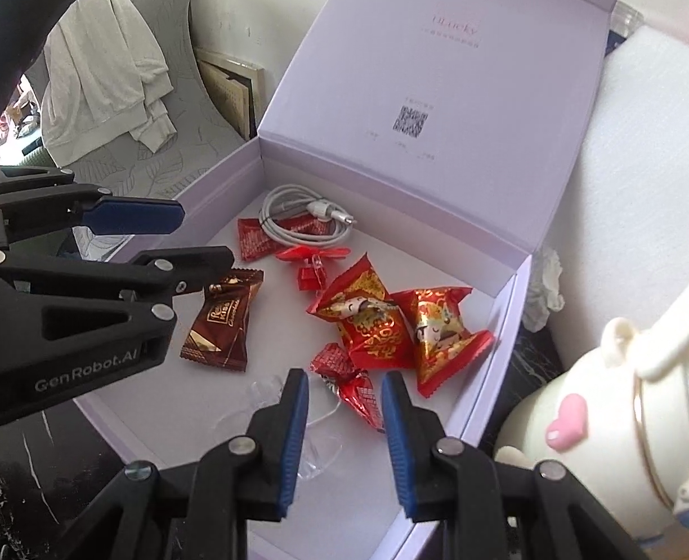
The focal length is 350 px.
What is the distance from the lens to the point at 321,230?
0.249 m

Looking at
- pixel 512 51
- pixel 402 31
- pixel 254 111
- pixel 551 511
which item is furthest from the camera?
pixel 254 111

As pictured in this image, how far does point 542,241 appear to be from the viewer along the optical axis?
0.195 meters

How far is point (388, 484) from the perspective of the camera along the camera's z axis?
16.9 centimetres

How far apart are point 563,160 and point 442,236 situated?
0.333ft

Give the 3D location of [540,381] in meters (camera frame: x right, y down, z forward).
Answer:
(0.139, 0.071, 0.210)

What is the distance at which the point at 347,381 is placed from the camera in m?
0.190

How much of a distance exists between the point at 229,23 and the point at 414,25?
2.420 feet

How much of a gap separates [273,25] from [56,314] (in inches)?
29.75

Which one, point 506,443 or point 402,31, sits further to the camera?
point 402,31

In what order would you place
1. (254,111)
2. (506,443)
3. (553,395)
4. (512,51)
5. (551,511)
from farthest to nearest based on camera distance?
(254,111), (512,51), (506,443), (553,395), (551,511)

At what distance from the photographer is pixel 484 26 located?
18.8 cm

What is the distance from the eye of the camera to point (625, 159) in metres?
0.153

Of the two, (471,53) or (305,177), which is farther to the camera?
(305,177)

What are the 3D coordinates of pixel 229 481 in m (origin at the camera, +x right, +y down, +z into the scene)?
(-0.025, 0.043, 0.062)

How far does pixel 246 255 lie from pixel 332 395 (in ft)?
0.391

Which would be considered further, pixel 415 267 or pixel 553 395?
pixel 415 267

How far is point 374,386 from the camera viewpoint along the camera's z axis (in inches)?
7.94

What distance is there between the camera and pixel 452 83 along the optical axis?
201 mm

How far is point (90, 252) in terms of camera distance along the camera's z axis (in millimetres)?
587

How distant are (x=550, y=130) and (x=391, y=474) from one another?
235mm

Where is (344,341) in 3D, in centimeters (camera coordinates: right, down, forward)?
(0.0, 3.7, 20.7)

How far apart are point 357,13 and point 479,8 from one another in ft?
0.315
